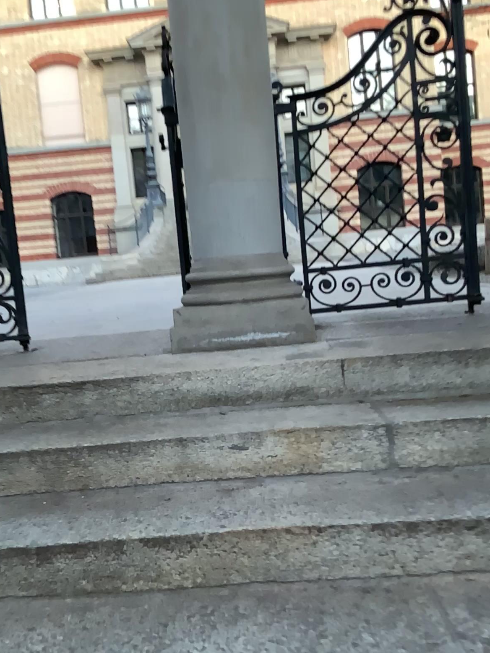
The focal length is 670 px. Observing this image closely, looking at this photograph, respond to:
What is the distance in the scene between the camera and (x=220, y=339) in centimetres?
257

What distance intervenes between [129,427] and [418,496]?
88cm

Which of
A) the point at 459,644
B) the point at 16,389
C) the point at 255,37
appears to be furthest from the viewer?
the point at 255,37

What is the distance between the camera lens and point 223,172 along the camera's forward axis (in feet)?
8.56

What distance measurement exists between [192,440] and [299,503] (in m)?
0.41

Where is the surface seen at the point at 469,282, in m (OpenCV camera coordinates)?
(1.04, -0.20, 3.15)

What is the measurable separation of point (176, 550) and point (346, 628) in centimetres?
41

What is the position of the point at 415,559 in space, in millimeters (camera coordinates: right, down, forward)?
(378, 517, 1499)

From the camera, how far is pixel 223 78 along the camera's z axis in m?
2.58

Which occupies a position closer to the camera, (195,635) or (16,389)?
(195,635)

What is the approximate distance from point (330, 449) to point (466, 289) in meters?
1.63

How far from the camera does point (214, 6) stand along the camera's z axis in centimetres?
257

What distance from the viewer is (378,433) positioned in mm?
1821

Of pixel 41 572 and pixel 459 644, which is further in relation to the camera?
pixel 41 572

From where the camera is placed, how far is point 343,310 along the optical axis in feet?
11.0

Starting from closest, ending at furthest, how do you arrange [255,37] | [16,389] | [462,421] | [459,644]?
1. [459,644]
2. [462,421]
3. [16,389]
4. [255,37]

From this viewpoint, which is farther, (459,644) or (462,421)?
(462,421)

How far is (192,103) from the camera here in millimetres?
2641

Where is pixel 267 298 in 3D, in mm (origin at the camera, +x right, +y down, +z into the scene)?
(88, -108, 2591)

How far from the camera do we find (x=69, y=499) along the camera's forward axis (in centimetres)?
179

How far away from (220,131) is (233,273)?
0.55 meters

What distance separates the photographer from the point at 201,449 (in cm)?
189

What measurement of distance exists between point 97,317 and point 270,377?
97.2 inches
